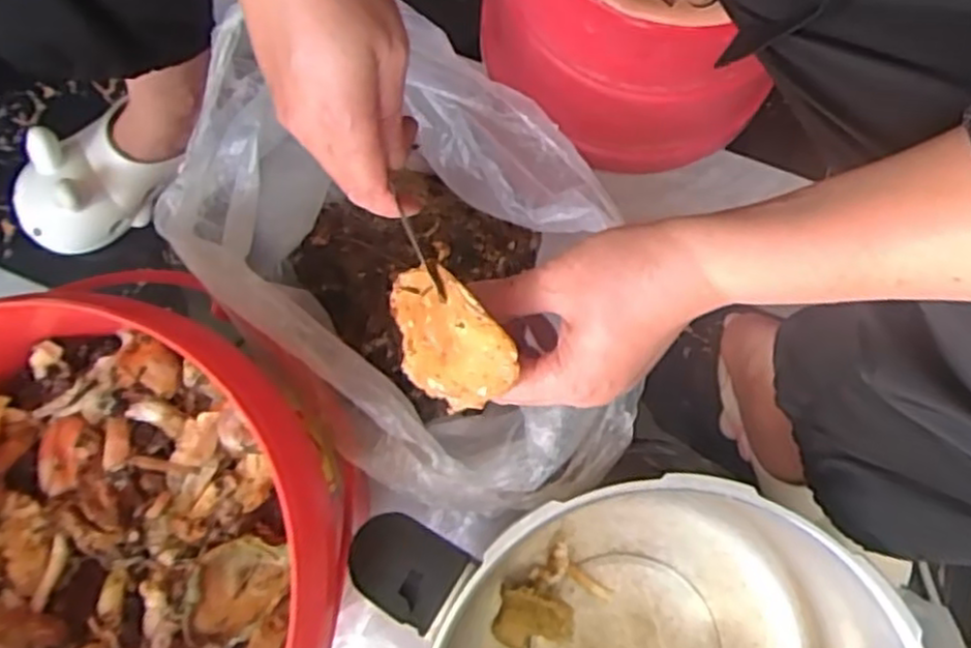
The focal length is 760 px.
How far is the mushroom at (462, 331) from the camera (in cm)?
36.1
